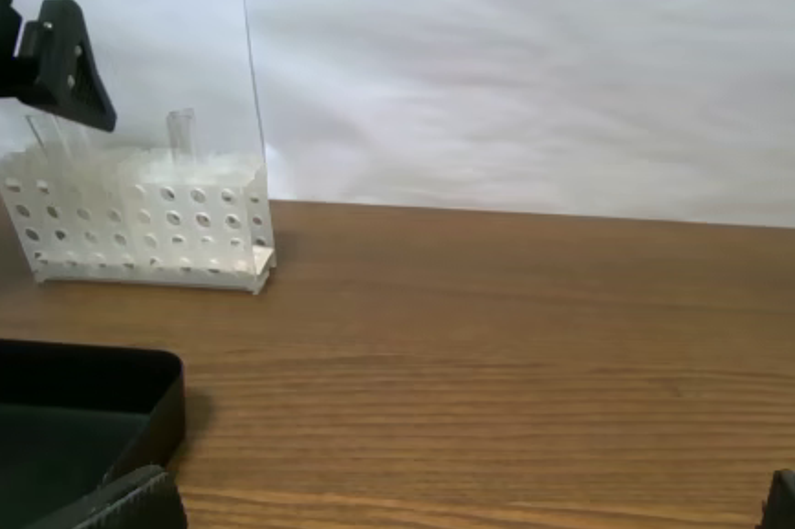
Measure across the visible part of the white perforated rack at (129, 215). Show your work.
Real span ≈ 19.3 cm
Opposite edges: (1, 191), (268, 204)
Apparent span = √((268 − 1)² + (204 − 191)²) = 267 px
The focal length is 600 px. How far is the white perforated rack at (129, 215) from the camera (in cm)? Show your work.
Distance = focal length × real span / apparent span = 600 × 19.3 / 267 = 43.4 cm
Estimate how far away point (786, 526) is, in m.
0.091
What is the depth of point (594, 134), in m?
0.588
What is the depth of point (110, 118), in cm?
39.9
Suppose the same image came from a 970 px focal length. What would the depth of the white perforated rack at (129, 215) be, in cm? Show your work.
Distance = focal length × real span / apparent span = 970 × 19.3 / 267 = 70.1 cm
